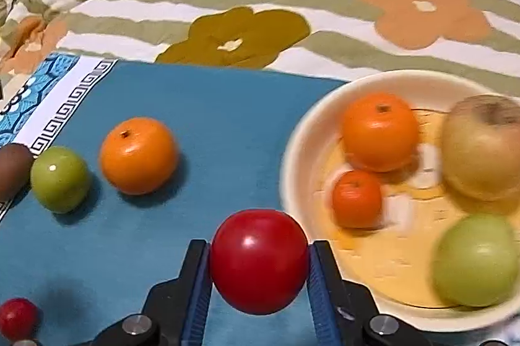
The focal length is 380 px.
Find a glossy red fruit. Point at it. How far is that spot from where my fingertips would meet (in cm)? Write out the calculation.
Where the fingertips would meet: pixel (259, 262), depth ≈ 12.9 cm
Glossy red fruit: pixel (260, 246), depth ≈ 10.7 cm
Ahead = object depth - fingertip depth = 10.7 - 12.9 = -2.2 cm
Right of the fingertips ≈ 0.0 cm
Down from the fingertips ≈ -1.1 cm
Distance = √(ahead² + right² + down²) = √((-2.2)² + 0.0² + (-1.1)²) = 2.5 cm
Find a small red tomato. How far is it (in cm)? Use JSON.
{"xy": [16, 319], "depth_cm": 21.2}
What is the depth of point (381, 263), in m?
0.221
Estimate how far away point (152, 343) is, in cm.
7.1
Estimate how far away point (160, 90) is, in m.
0.365
